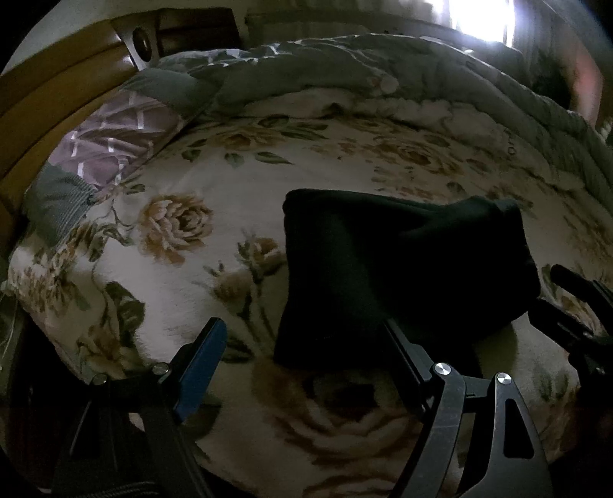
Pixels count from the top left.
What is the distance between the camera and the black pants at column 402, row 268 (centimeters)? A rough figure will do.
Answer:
17 cm
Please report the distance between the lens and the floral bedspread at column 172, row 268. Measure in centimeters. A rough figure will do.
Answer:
24 cm
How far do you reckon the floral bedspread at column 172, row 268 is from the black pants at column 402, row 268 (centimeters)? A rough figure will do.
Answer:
23 cm
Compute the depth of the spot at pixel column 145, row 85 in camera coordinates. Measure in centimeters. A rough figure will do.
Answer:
42 cm
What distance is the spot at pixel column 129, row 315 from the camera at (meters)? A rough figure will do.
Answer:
0.16 m
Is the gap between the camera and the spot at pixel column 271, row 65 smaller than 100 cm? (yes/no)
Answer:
yes
